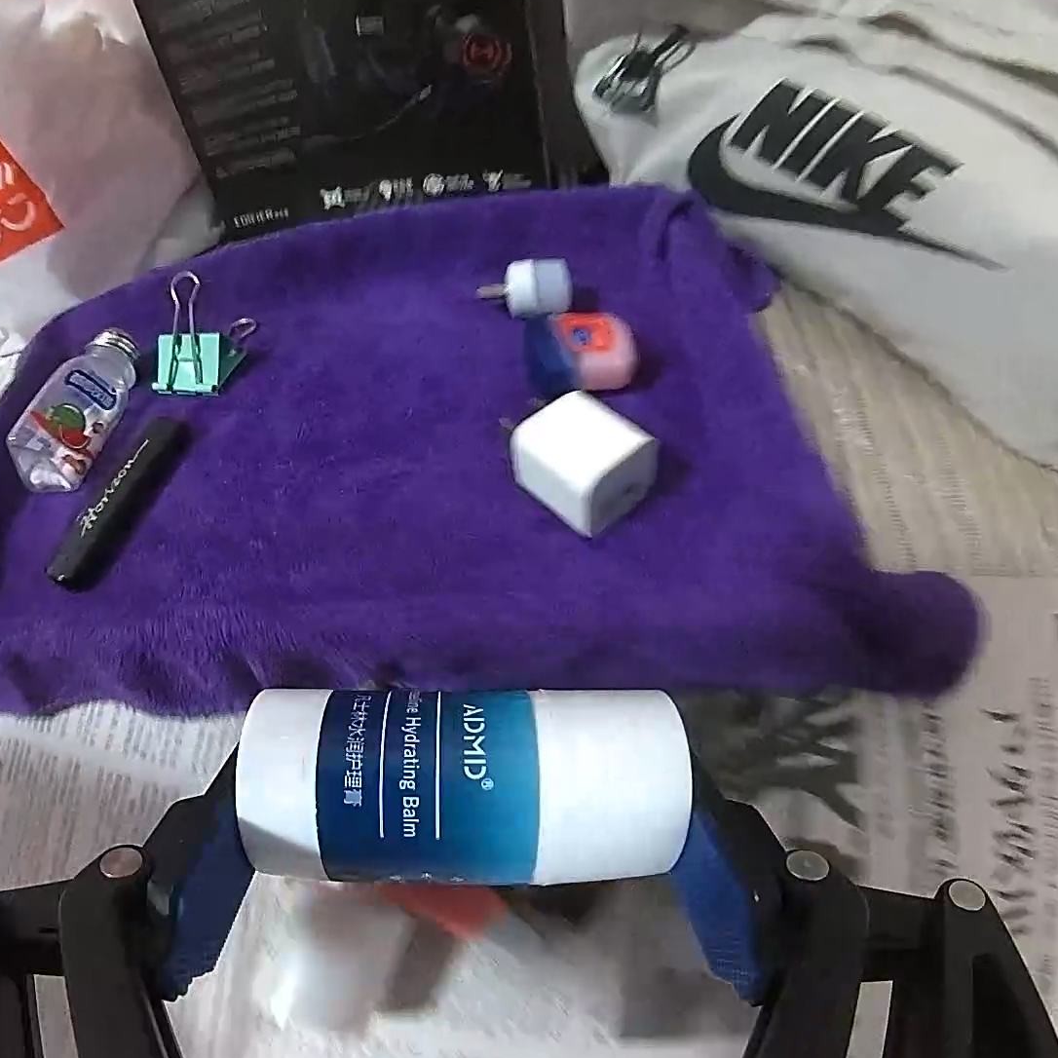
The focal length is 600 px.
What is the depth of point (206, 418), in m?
0.223
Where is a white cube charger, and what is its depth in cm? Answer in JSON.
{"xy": [579, 458], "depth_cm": 14.9}
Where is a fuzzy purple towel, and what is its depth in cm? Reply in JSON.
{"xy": [341, 528], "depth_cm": 18.2}
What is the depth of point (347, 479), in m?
0.192
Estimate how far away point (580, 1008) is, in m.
0.109
